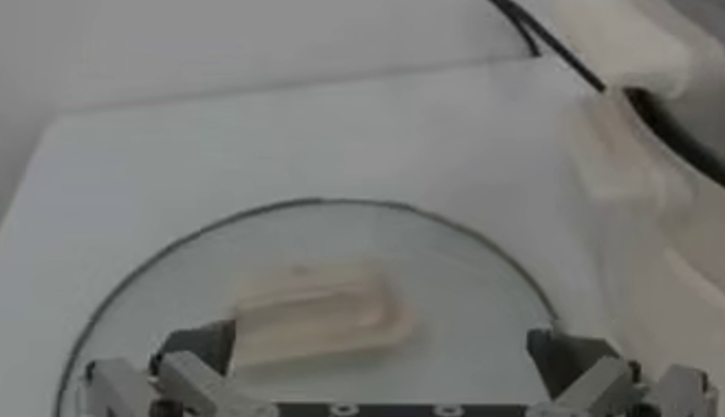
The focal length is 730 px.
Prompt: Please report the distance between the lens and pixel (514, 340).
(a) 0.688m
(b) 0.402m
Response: (b)

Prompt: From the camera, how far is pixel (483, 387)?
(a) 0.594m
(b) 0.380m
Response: (b)

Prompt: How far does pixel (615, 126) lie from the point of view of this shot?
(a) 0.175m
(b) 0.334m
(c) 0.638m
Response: (b)

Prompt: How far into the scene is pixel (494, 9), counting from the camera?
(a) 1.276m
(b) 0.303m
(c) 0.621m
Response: (c)

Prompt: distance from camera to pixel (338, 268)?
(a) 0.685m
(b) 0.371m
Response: (b)

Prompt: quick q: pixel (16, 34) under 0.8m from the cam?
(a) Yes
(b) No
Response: (a)

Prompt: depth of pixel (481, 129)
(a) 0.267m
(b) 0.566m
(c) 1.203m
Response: (b)

